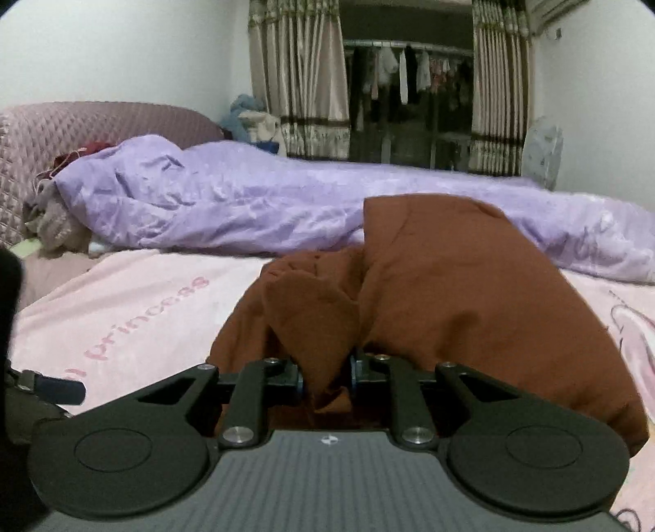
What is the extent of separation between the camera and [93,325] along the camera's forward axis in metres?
0.305

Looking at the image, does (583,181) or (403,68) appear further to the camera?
(403,68)

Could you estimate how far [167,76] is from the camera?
1586 mm

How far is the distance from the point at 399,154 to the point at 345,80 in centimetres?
136.6

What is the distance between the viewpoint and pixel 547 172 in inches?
76.61

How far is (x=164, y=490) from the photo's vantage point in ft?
0.120

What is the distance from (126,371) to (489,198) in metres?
0.741

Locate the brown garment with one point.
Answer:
(430, 295)

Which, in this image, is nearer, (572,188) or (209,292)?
(209,292)

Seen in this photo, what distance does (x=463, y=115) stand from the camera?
274.8cm

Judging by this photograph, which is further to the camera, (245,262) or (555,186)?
(555,186)

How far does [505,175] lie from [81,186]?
2762mm

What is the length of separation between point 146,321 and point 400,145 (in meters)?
3.491

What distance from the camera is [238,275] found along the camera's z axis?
0.445m

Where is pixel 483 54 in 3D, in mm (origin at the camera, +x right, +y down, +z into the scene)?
(1290, -1895, 1884)

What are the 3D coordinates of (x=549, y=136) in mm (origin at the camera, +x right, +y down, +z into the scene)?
(1758, -1133, 1845)

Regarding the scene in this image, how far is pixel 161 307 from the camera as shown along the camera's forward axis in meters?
0.359

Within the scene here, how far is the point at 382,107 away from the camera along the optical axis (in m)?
2.937
